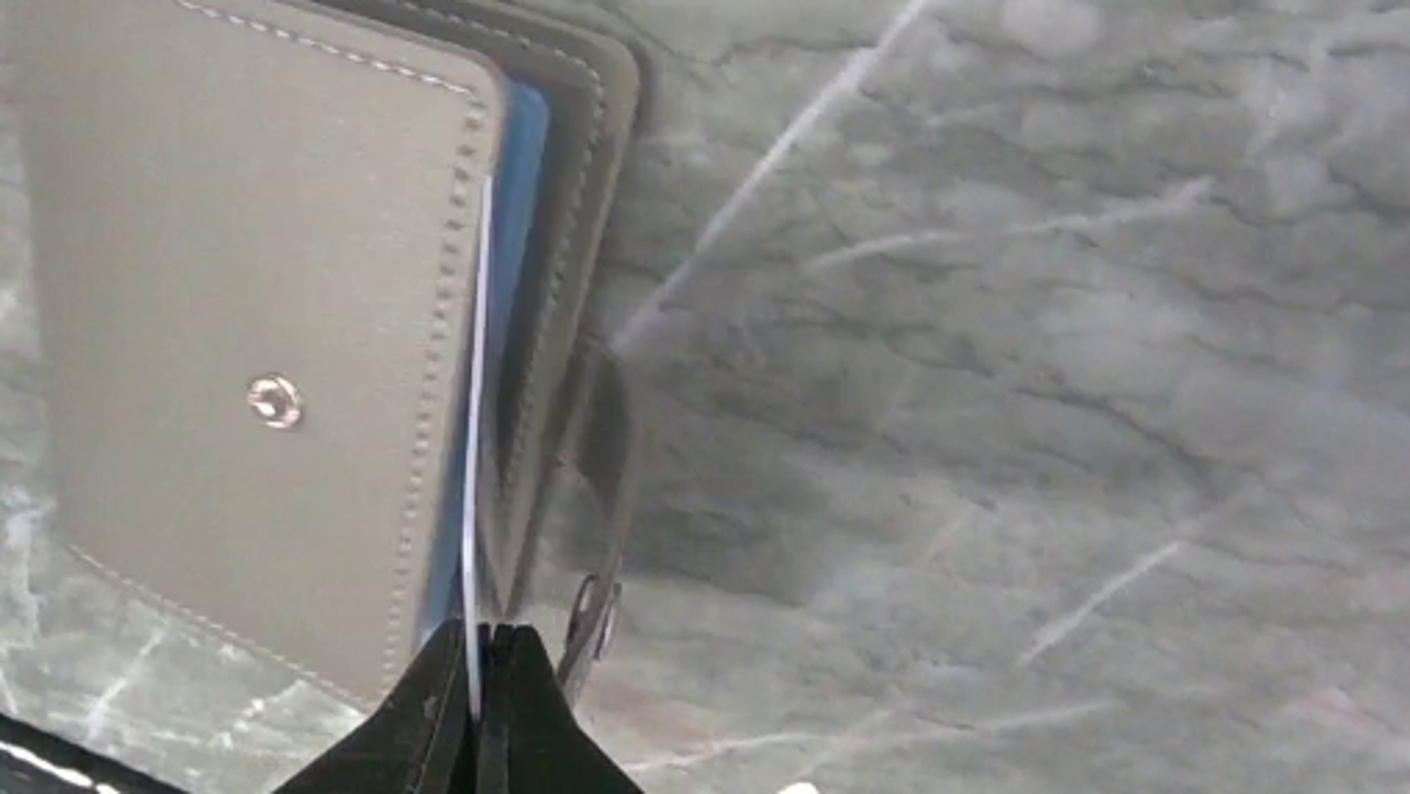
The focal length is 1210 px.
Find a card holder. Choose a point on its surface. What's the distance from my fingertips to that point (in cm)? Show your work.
Where the fingertips would meet: at (485, 640), depth ≈ 14.9 cm
Card holder: at (278, 90), depth ≈ 13.5 cm
Ahead = object depth - fingertip depth = 13.5 - 14.9 = -1.4 cm
Right of the fingertips ≈ -2.3 cm
Down from the fingertips ≈ -6.3 cm
Total distance = √(ahead² + right² + down²) = √((-1.4)² + (-2.3)² + (-6.3)²) = 6.9 cm
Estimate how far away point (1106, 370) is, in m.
0.15
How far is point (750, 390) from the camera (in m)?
0.17
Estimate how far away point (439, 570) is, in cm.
16.8
